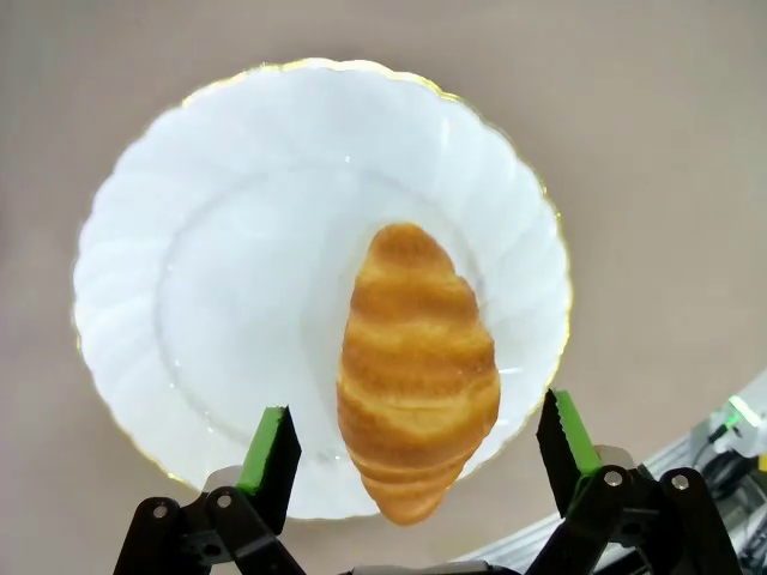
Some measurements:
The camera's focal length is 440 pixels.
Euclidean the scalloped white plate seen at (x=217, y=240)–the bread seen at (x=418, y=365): 9 centimeters
